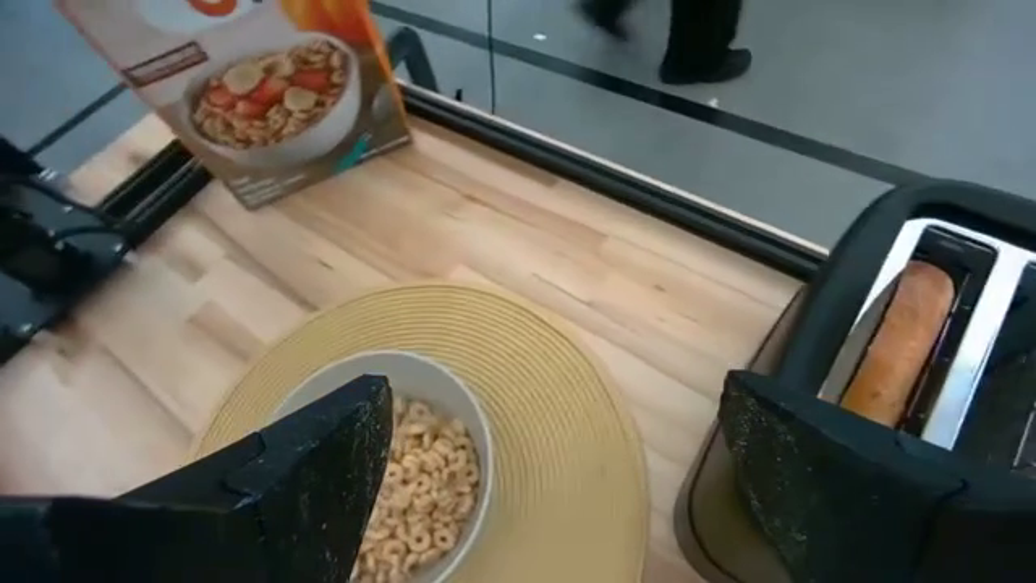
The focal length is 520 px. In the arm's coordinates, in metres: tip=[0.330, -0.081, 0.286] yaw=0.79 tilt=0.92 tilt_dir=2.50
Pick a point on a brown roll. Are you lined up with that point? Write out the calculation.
Brown roll: at (876, 397)
Spot straight below the gripper: (608, 545)
Gap right in the image ≈ 0.121 m
Gap up in the image ≈ 0.037 m
Image right, in the arm's axes = (cos(yaw), sin(yaw)) = (cos(0.79), sin(0.79)) = (0.704, 0.710)
Image up, in the arm's axes = (-sin(yaw), cos(yaw)) = (-0.710, 0.704)
Move = gap right × image right + gap up × image up = 0.121 × (0.704, 0.710) + 0.037 × (-0.710, 0.704) = (0.059, 0.112) m
New position = tip + move = (0.330, -0.081) + (0.059, 0.112) = (0.389, 0.031) m
Length of the move = √(0.059² + 0.112²) = 0.127 m
Lined up (within 0.02 m)? 0.127 ≥ 0.02, so no
